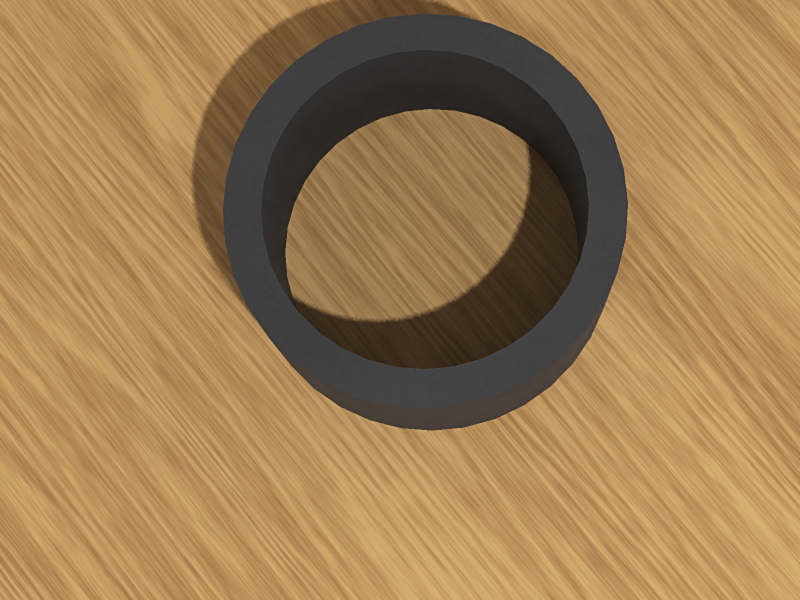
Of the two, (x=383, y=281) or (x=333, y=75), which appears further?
(x=383, y=281)

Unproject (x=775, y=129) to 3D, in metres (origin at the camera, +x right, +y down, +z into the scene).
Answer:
(0.098, -0.044, 0.442)

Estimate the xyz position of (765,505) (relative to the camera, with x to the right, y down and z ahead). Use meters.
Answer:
(0.091, 0.051, 0.424)

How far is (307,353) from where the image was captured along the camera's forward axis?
0.388 m

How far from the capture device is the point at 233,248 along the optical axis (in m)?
0.394

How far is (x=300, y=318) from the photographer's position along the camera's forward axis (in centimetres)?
39.0

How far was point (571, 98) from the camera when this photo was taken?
396 millimetres

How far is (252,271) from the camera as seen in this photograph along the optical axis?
1.288 feet

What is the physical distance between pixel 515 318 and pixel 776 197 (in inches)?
2.93

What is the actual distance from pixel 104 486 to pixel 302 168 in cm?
9.6

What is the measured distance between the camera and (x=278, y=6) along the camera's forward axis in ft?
1.491

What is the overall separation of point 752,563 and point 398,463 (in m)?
0.092

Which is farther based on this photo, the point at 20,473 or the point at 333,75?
the point at 20,473

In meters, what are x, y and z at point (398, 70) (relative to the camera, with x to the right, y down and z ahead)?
(0.000, -0.056, 0.413)

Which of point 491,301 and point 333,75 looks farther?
point 491,301

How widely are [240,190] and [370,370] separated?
2.07 inches

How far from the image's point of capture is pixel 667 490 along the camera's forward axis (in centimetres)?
42.6

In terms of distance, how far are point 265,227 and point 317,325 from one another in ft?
0.150

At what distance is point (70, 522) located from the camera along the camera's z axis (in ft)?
1.419

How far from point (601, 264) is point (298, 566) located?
0.111 metres

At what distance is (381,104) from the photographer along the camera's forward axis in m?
0.436
